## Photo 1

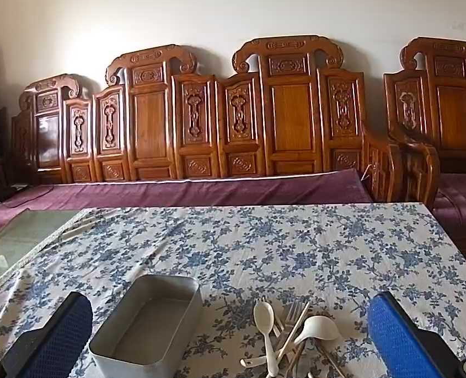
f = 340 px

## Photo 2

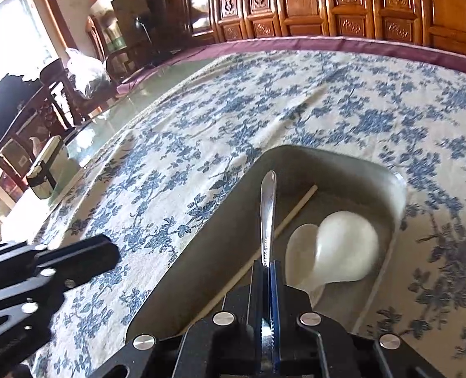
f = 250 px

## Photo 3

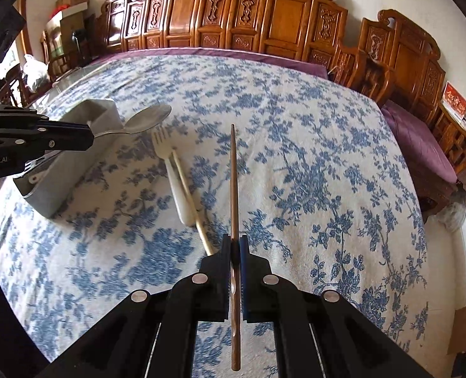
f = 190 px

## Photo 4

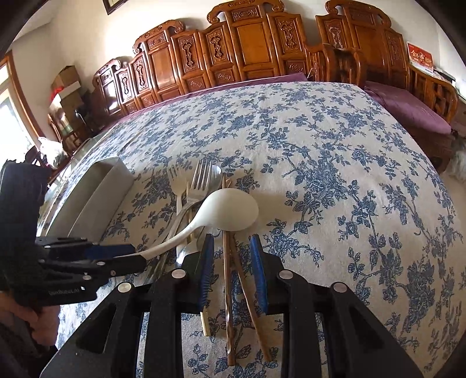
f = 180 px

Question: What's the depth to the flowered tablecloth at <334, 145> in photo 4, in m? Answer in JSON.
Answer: {"answer_m": 0.23}

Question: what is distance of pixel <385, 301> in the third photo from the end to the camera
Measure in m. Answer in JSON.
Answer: {"answer_m": 0.15}

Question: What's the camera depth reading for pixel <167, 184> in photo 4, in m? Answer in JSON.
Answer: {"answer_m": 0.26}

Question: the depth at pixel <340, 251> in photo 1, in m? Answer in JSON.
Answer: {"answer_m": 0.70}

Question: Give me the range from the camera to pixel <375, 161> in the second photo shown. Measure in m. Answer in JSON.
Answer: {"answer_m": 0.24}

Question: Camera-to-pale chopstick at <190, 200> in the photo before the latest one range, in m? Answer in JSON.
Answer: {"answer_m": 0.21}

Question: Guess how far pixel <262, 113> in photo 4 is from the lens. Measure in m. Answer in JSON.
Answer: {"answer_m": 0.34}

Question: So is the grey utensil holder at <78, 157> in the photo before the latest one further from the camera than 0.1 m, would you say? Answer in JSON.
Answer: {"answer": true}

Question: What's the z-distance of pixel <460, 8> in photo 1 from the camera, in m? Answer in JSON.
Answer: {"answer_m": 1.24}

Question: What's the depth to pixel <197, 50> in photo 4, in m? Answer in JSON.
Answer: {"answer_m": 0.94}

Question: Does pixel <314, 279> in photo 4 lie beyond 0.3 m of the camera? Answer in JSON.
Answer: {"answer": false}

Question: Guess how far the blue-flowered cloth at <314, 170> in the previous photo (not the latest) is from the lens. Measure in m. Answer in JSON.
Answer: {"answer_m": 0.25}

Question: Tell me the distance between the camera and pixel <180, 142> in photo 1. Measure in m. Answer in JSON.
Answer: {"answer_m": 1.66}

